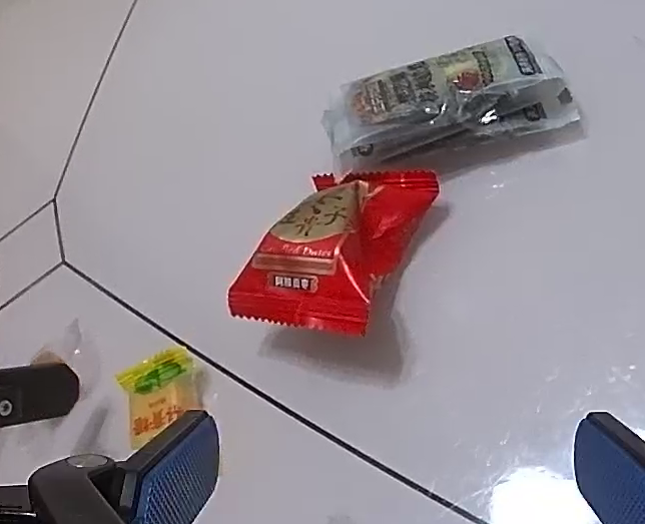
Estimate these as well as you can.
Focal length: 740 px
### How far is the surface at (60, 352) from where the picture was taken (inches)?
Looks like 12.0in.

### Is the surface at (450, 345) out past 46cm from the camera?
no

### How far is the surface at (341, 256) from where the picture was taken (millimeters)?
I'd estimate 225mm.

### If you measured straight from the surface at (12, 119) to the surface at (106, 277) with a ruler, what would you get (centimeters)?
About 17.4cm, straight-line.

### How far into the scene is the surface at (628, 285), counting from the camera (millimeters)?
Somewhere near 216mm.

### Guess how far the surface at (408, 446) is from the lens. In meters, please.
It's roughly 0.222m from the lens.

